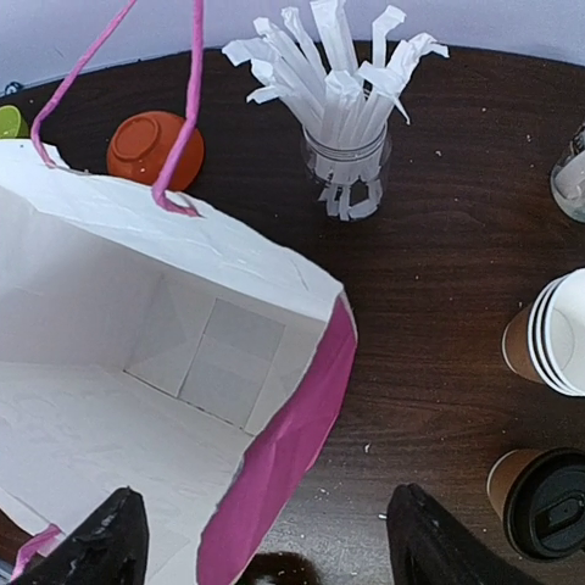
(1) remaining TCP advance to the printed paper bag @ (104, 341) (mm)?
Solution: Around 239 millimeters to go.
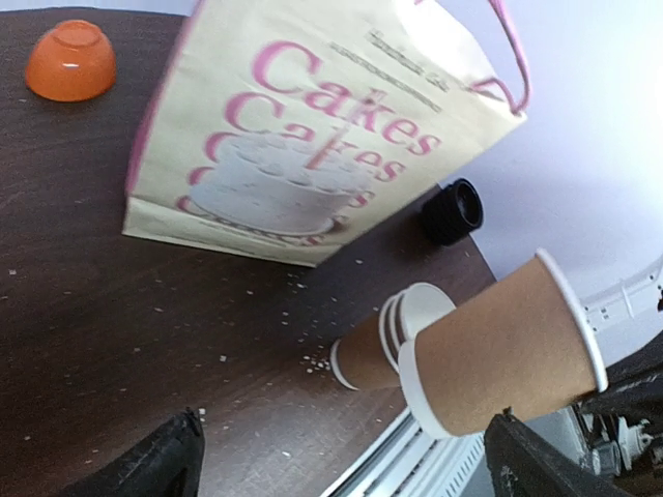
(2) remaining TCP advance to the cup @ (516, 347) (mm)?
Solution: Around 42 millimeters to go.
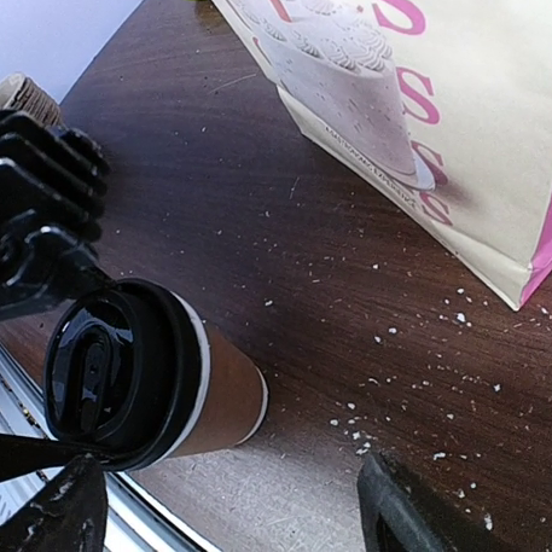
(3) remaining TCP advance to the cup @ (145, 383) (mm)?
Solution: Around 52 millimeters to go.
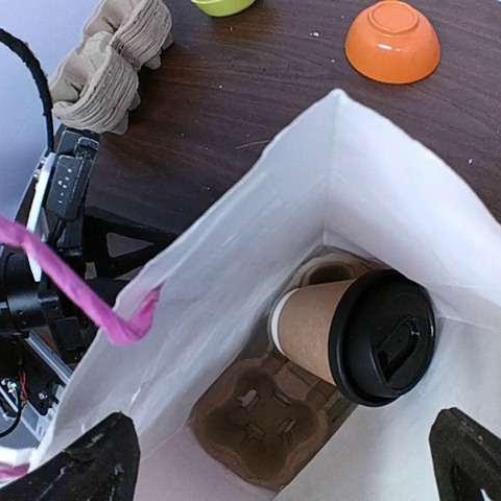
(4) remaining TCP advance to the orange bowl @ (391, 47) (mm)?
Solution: Around 324 millimeters to go.
